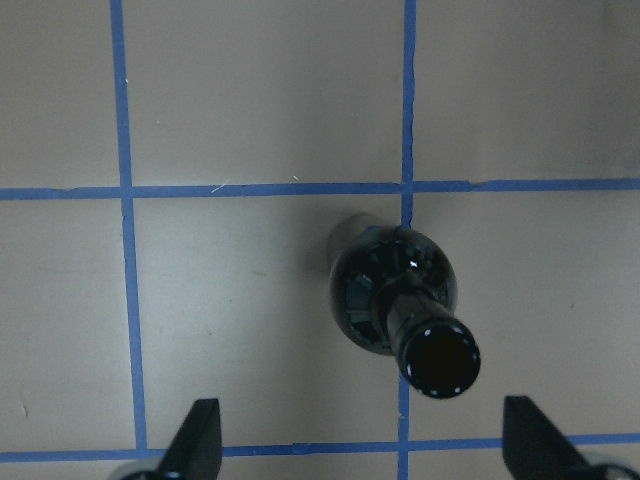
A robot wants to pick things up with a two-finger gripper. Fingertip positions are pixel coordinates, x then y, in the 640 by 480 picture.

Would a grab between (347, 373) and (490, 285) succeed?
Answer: Yes

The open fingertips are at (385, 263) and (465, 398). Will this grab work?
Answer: Yes

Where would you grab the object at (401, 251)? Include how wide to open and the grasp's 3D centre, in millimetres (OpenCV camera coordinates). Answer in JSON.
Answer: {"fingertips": [[364, 362], [466, 290]], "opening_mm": 51, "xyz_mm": [37, 36, 189]}

